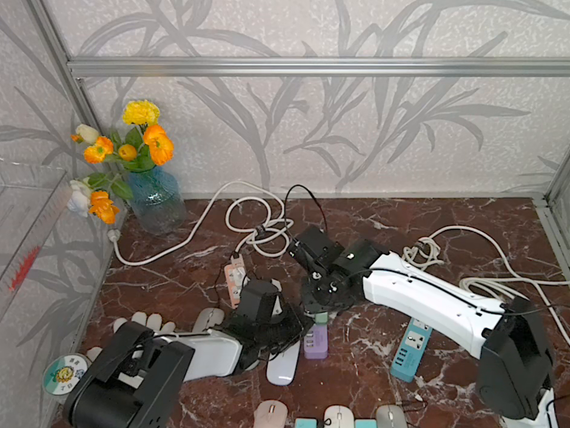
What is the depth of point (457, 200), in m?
1.228
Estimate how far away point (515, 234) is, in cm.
115.1
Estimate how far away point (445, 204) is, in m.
1.223
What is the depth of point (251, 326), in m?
0.754
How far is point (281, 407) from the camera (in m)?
0.855
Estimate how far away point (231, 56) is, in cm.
96.3
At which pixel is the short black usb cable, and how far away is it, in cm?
(409, 403), 87.4 cm
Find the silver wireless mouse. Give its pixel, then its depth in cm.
(393, 425), 82.7 cm
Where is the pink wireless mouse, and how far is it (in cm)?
(270, 417), 82.8 cm
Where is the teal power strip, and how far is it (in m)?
(405, 365), 0.895 m
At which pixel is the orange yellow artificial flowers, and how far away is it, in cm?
(144, 144), 80.7 cm
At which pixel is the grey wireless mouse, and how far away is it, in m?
(207, 315), 0.975 m
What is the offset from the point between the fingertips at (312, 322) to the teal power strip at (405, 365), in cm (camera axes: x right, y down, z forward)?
18.8, 7.8, -5.2
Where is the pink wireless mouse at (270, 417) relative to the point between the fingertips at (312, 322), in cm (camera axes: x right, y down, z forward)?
-7.7, 15.4, -11.9
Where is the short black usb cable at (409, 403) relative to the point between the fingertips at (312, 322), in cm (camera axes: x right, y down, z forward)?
19.0, 14.5, -7.3
